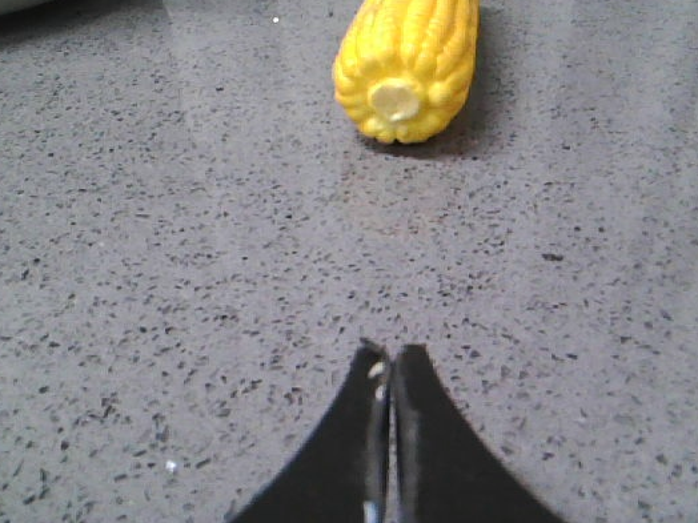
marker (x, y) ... no marker in view
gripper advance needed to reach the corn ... 13 centimetres
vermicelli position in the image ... not in frame
